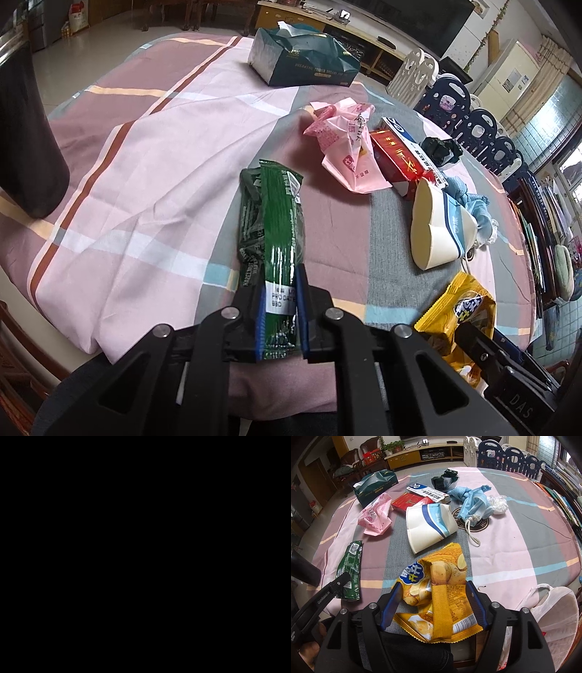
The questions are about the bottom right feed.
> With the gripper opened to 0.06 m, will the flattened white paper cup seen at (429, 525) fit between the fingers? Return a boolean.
false
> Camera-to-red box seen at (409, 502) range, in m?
about 0.24 m
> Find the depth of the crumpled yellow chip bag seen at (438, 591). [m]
about 0.11 m
